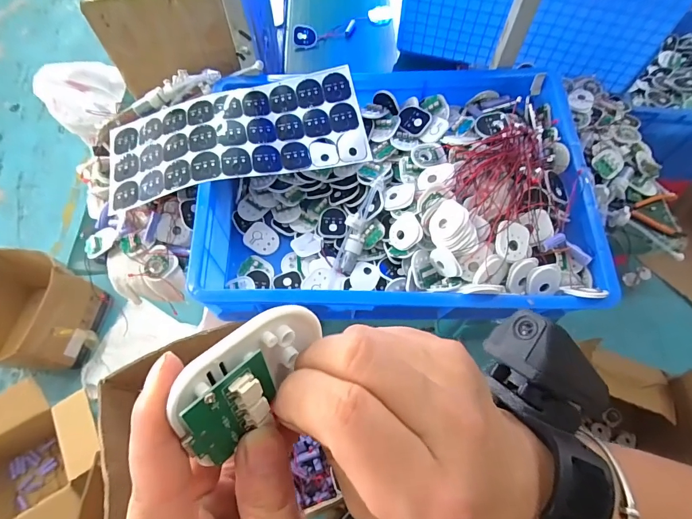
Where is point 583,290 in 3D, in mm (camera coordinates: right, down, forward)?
(335, 44, 536)

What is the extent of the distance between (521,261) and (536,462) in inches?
16.84

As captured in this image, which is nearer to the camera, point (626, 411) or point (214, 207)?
point (214, 207)

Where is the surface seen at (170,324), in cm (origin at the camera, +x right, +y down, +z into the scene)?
(-68.2, 25.0, 147.9)

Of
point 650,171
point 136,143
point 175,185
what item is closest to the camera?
point 175,185

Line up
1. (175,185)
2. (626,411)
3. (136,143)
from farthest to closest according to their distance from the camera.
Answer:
(626,411) → (136,143) → (175,185)

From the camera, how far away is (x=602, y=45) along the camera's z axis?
2.491 feet

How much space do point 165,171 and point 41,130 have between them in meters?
1.822

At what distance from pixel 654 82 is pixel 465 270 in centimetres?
91.2

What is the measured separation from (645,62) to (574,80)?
0.141 meters

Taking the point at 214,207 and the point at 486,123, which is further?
the point at 486,123

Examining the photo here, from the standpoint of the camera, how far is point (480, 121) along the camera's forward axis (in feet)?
2.111

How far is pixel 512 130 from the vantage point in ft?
2.049

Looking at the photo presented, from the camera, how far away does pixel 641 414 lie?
1092 millimetres

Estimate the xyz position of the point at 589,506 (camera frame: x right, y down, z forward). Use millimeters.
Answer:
(97, 98, 151)

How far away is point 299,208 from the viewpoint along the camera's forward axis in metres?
0.680

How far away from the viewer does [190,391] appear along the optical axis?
110 mm

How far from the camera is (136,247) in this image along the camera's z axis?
0.646 metres

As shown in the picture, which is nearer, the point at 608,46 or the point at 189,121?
the point at 189,121

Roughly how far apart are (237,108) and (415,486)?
2.152 feet

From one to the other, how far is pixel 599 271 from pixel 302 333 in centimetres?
56.4

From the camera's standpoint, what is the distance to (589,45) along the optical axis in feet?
2.518

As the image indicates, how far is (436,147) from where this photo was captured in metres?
0.632
